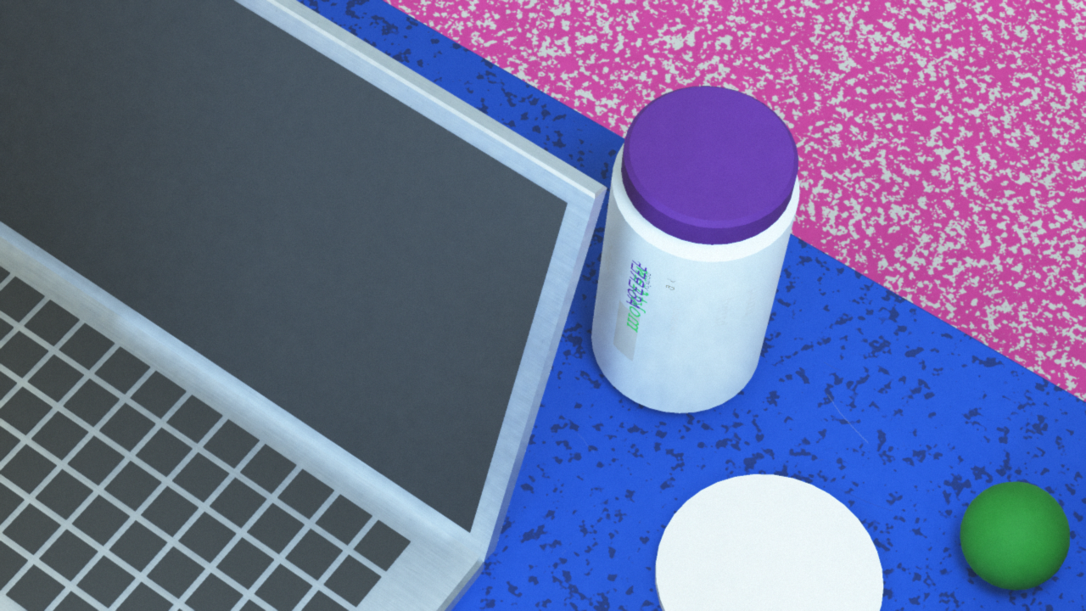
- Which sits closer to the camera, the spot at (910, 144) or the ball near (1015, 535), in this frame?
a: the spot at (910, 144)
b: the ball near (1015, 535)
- b
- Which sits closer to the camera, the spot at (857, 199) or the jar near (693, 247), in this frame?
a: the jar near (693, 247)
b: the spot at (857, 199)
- a
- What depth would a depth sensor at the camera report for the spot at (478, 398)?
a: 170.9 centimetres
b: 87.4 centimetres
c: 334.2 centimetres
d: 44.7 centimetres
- b
